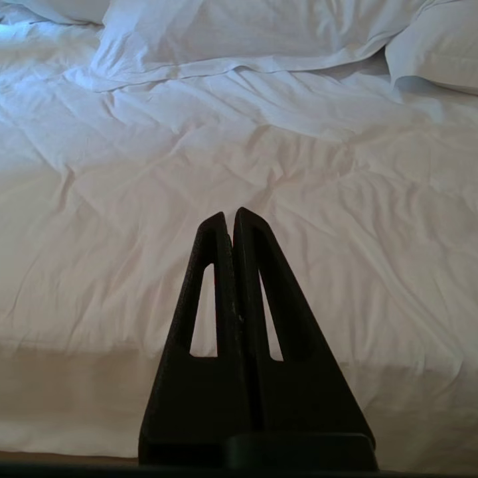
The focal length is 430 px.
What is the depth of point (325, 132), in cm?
77.1
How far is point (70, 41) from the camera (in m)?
1.12
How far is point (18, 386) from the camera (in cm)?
55.8
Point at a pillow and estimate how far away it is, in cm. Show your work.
Pixel: (178, 38)
Opposite edges: (100, 45), (383, 45)
Span in the image = 383 - 100 = 283 px
Actual span ~ 62.1 cm
Depth = focal length * actual span / span in the image = 430 * 62.1 / 283 = 94.4 cm
